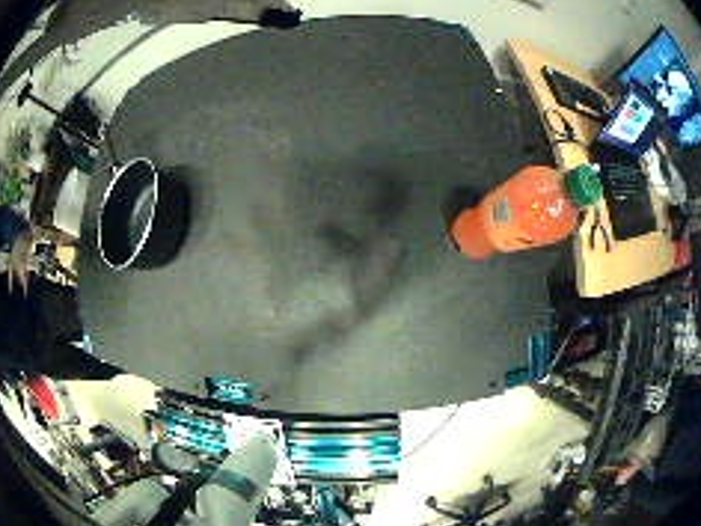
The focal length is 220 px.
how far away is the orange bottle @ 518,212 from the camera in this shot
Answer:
0.162 m.
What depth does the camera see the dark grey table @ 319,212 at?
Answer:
0.343 m.
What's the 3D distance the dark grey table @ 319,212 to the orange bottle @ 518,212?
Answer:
0.267 m.
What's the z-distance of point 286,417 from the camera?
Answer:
0.399 m.
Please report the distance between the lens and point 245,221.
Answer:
0.350 m.
